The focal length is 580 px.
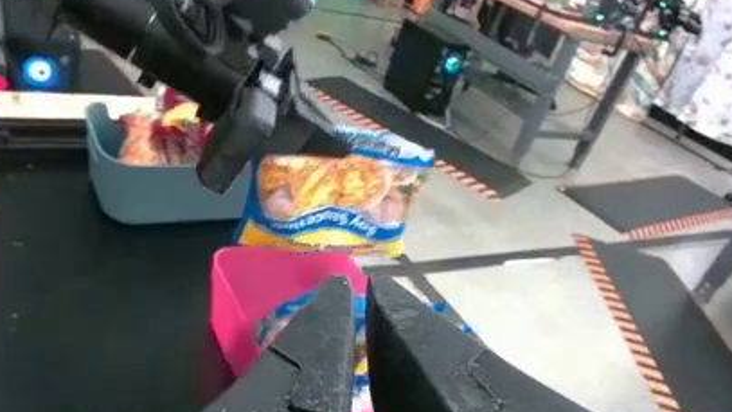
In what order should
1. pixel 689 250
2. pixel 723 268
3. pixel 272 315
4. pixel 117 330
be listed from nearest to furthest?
pixel 272 315 < pixel 117 330 < pixel 723 268 < pixel 689 250

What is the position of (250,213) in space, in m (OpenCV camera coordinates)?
(-0.084, 0.005, 0.421)

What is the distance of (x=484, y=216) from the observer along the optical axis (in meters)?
2.821

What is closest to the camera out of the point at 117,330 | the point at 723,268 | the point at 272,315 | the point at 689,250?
the point at 272,315

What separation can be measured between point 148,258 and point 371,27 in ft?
16.571

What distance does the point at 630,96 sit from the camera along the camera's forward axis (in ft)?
17.397

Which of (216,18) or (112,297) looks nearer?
(216,18)

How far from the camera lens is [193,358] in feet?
1.493

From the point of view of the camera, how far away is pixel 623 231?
314.9 centimetres

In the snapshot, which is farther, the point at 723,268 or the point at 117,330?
the point at 723,268

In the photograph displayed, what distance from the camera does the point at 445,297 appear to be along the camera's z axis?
217.0cm

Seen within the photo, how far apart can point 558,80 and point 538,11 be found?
39.2cm

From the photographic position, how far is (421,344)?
0.078 m

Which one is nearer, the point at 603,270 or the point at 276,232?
the point at 276,232

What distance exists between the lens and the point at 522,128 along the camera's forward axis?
11.632ft

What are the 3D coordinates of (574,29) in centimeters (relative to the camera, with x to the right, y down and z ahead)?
(109.8, -93.4, 320.0)

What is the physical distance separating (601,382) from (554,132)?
1905 mm

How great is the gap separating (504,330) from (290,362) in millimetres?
2140

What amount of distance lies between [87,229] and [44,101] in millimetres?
278

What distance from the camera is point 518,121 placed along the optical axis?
12.820 feet

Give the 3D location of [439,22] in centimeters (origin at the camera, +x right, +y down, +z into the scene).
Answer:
(45.9, -116.3, 376.6)

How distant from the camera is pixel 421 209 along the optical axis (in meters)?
2.703

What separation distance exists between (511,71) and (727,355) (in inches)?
72.48
